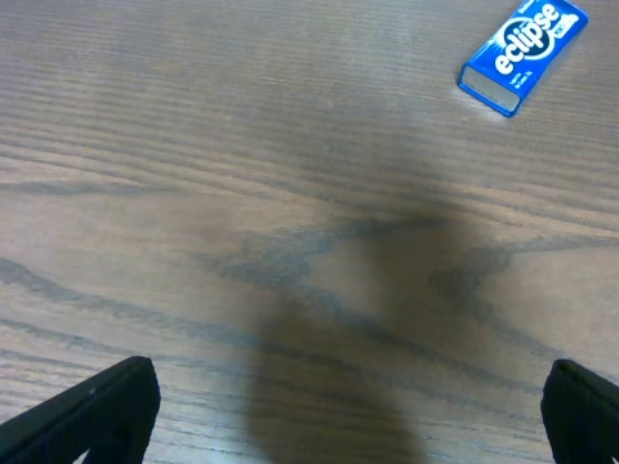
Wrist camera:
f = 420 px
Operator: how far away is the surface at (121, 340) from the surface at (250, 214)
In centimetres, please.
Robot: 8.5 centimetres
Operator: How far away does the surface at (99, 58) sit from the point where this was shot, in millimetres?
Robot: 271 millimetres
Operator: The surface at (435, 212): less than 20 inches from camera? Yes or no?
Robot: Yes
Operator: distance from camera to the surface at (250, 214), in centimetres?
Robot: 22.3 centimetres
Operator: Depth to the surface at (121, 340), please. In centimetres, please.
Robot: 20.5 centimetres
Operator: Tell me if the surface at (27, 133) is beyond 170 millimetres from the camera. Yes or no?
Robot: Yes
